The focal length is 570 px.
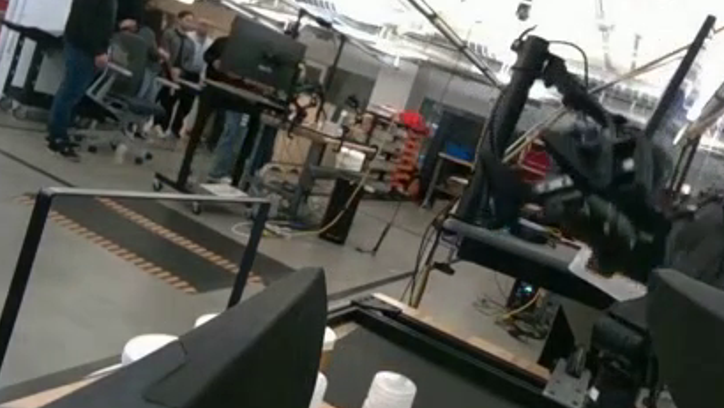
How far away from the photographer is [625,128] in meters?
0.551

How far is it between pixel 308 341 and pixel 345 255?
3.256 m

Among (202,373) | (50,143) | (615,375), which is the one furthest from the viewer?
(50,143)

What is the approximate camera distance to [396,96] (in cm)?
458.4

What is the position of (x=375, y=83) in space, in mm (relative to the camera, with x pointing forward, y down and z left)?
(4638, -973, -119)

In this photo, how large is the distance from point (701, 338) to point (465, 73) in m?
4.505

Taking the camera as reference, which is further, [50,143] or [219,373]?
[50,143]

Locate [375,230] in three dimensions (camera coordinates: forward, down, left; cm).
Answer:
(396.9, 18.0, -10.3)

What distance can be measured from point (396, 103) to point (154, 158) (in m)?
1.818

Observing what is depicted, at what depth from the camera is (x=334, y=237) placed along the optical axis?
3584 millimetres

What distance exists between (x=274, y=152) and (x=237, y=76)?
20.08 inches

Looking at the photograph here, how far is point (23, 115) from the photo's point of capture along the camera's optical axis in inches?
158.91

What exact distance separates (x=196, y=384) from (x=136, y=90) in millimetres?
3915

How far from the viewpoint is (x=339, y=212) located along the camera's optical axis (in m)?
3.607

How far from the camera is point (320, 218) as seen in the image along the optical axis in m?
3.875

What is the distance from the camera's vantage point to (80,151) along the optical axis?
3.817 m

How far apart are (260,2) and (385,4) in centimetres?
102.9

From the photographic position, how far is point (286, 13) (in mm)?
4728

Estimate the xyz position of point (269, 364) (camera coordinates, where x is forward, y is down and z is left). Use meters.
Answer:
(0.081, 0.022, 0.012)

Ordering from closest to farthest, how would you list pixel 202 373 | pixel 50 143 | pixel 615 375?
pixel 202 373 → pixel 615 375 → pixel 50 143

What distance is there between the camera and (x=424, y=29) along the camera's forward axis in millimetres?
4443
